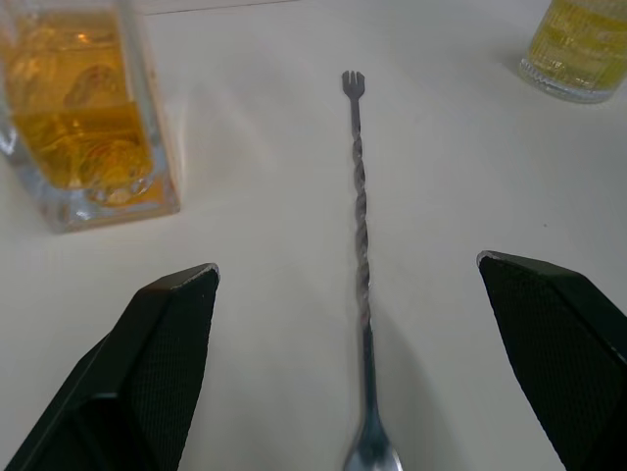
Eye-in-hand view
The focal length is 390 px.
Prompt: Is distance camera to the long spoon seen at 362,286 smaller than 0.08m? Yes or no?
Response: No.

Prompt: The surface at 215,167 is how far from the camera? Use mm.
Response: 195mm.

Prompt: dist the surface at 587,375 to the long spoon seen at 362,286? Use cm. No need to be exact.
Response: 10cm.

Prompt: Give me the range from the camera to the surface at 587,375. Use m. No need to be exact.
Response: 0.06m.

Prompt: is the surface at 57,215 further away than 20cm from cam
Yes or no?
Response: No.

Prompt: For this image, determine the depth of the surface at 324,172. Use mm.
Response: 198mm.

